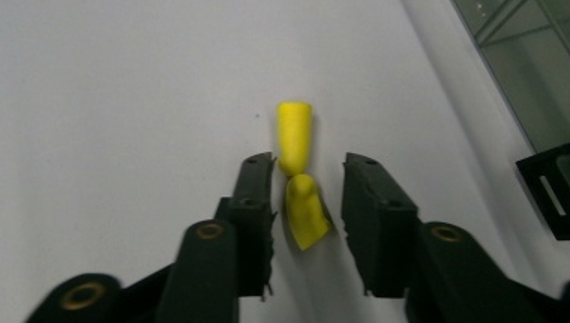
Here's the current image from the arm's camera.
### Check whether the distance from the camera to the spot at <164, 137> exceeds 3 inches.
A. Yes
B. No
A

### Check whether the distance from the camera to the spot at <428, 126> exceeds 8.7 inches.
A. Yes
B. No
B

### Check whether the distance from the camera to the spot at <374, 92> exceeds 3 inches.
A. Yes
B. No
A

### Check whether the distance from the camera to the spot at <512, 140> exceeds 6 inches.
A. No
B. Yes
A

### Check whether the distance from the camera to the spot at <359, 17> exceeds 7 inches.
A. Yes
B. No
B

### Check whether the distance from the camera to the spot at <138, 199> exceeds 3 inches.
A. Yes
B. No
A

